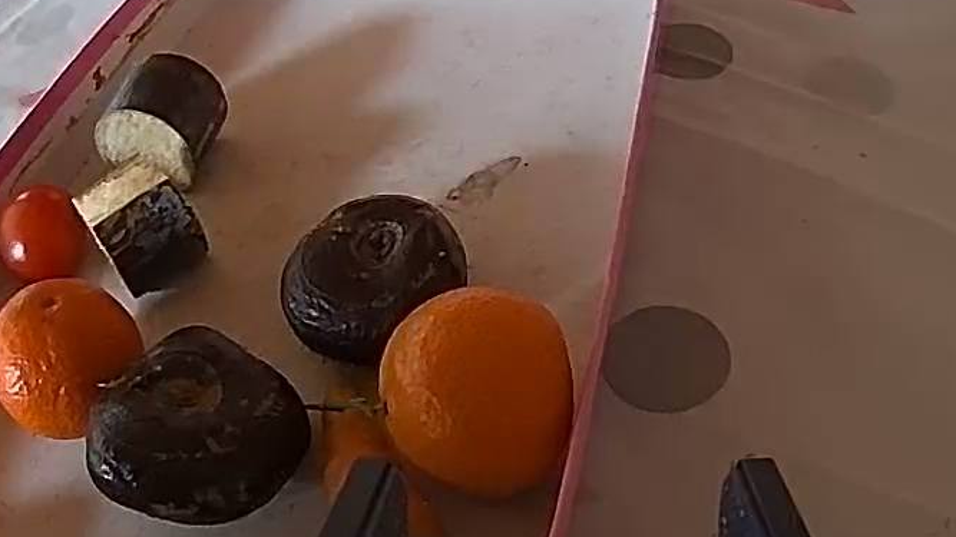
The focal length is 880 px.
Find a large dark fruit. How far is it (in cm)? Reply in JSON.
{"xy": [377, 257], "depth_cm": 19.4}
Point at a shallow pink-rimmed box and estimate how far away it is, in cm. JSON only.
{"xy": [465, 56], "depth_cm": 28.0}
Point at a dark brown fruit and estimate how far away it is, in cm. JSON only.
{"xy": [169, 108], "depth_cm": 22.8}
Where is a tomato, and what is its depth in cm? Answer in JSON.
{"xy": [43, 236], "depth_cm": 21.4}
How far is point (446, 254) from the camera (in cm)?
19.5
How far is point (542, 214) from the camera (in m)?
0.231
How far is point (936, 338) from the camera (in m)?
0.203
